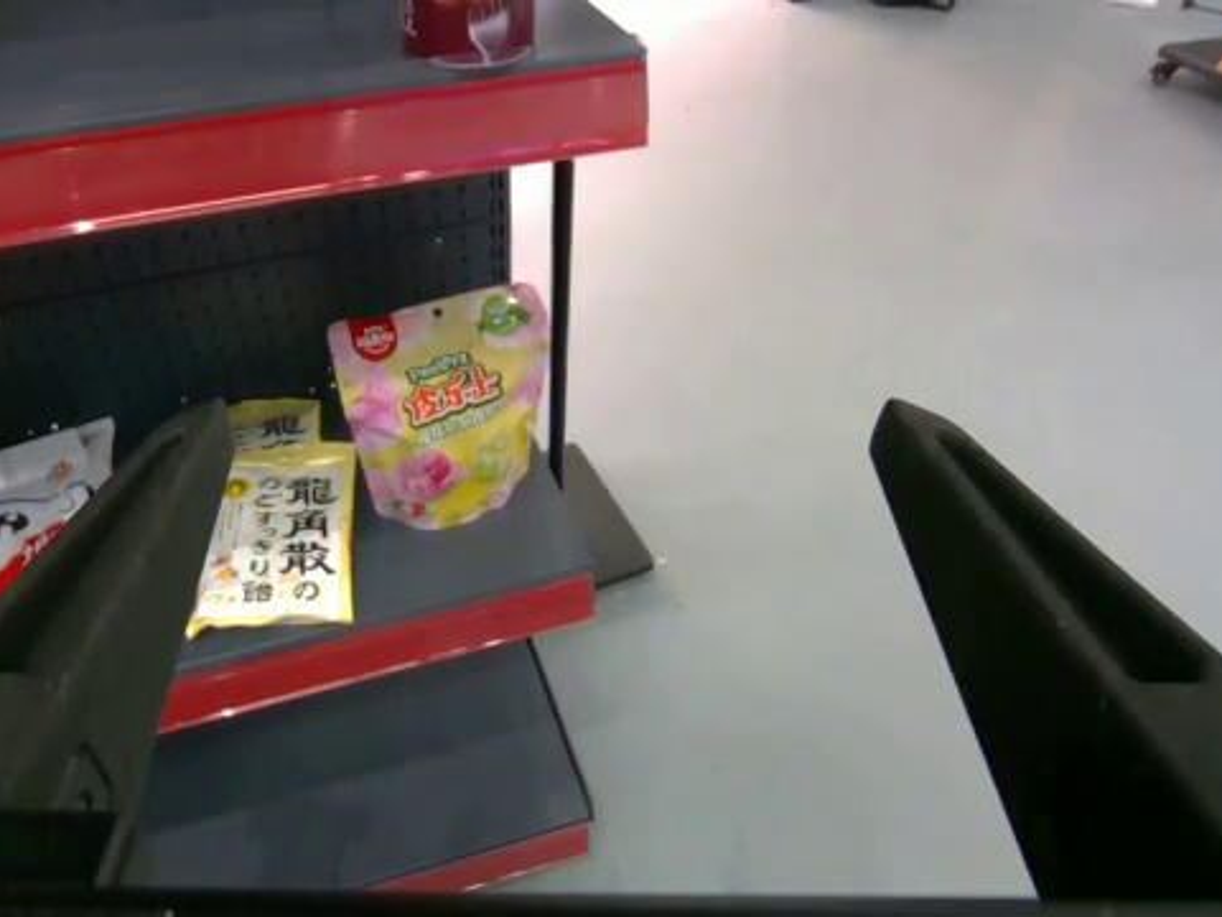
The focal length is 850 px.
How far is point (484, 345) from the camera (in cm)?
66.1
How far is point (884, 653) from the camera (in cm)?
132.0
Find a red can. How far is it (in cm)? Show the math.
Location: (500, 36)
Edge pixels: (406, 34), (533, 34)
Size in the image = 533 − 406 = 127 px
Physical size ≈ 6.0 cm
Distance from the camera = focal length × physical size ÷ size in the image = 850 × 6.0 ÷ 127 = 40.2 cm
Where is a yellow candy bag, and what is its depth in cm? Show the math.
Location: (439, 365)
Edge pixels: (354, 433), (540, 392)
Size in the image = √((540 − 354)² + (433 − 392)²) = 190 px
Physical size ≈ 15.8 cm
Distance from the camera = focal length × physical size ÷ size in the image = 850 × 15.8 ÷ 190 = 70.7 cm
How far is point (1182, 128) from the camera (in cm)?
258.7
